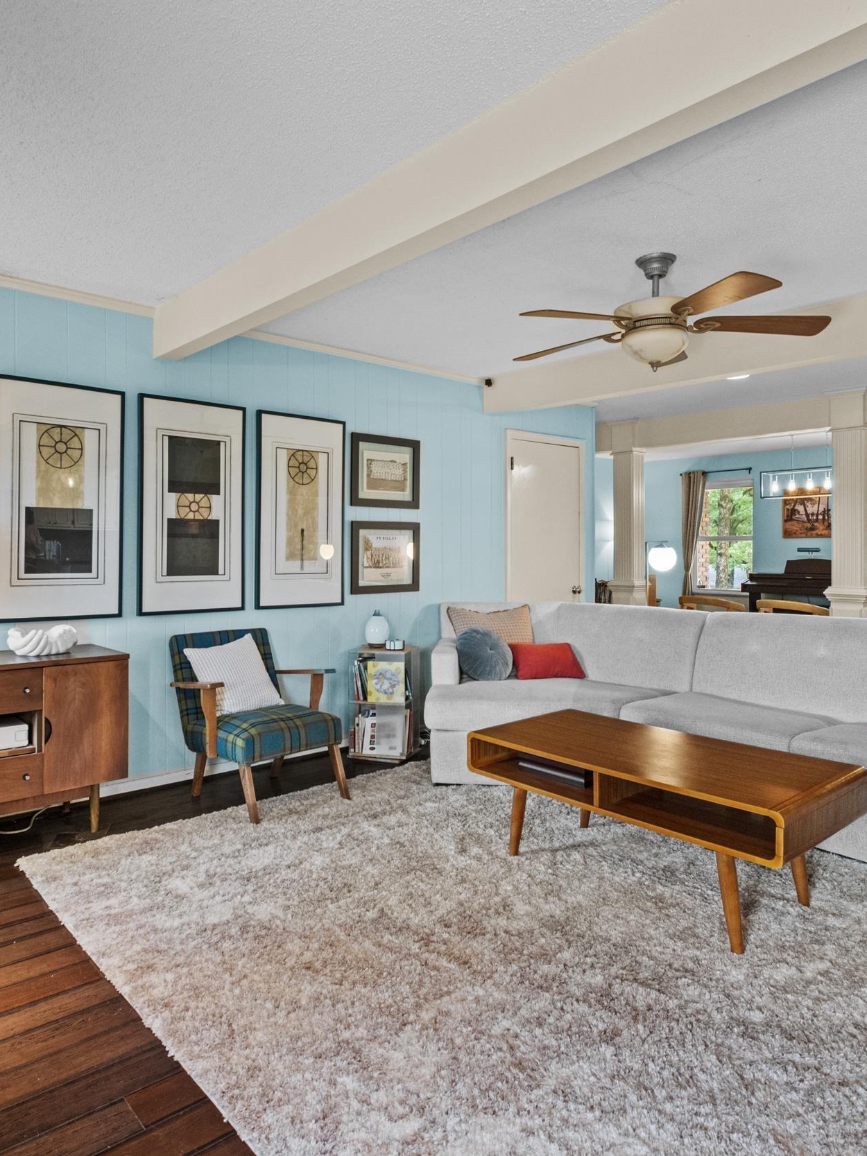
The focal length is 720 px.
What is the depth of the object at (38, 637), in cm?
309.0
